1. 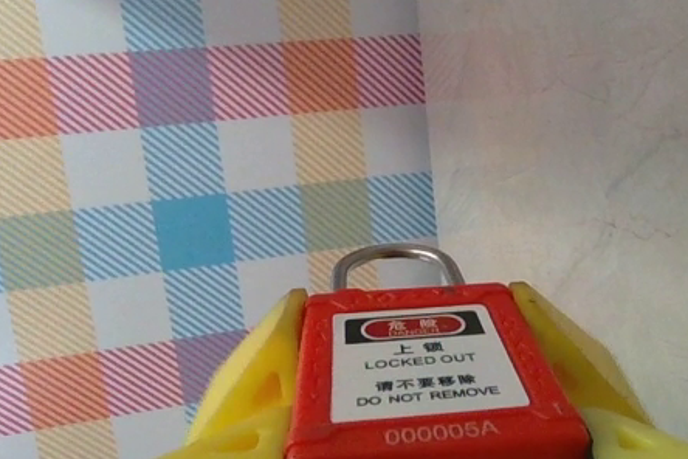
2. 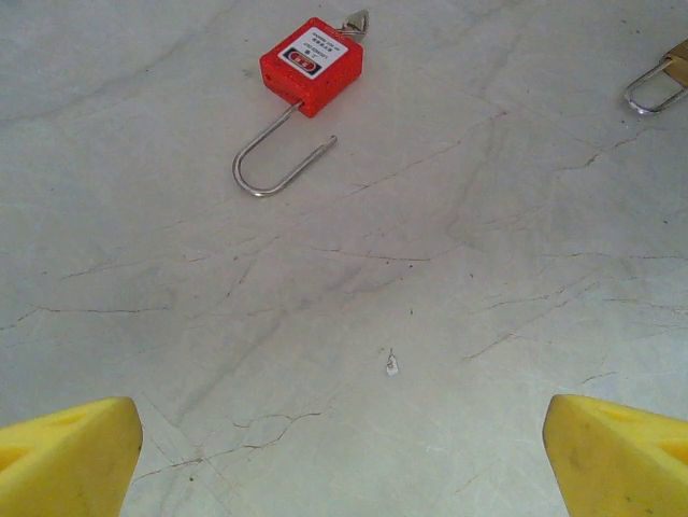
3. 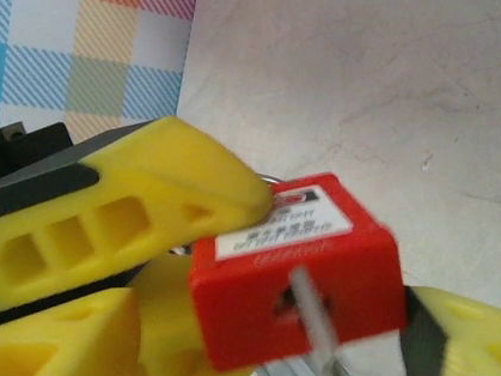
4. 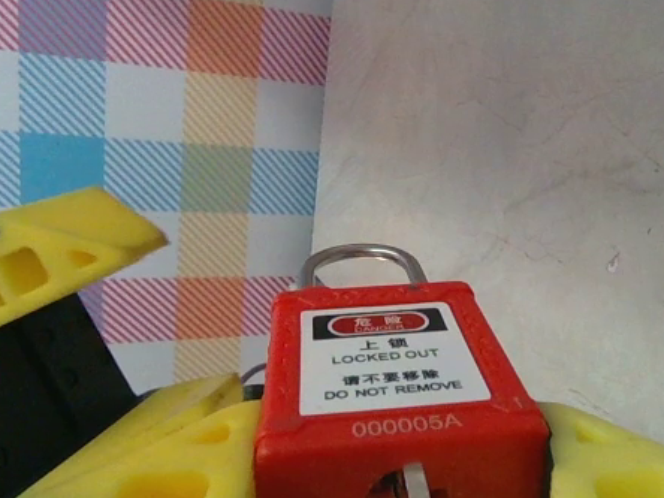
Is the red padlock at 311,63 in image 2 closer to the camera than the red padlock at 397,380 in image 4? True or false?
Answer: false
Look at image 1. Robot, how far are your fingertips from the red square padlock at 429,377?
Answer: about 1.4cm
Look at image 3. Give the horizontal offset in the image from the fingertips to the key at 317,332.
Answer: right 0.8cm
